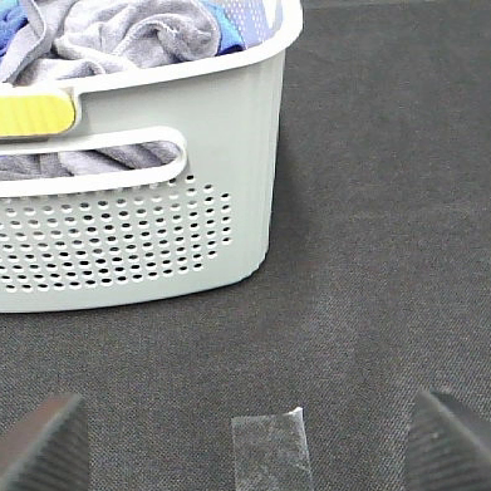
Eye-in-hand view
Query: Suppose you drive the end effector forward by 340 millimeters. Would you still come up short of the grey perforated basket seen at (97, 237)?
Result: nope
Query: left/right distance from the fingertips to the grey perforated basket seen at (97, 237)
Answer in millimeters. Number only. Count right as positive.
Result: -86
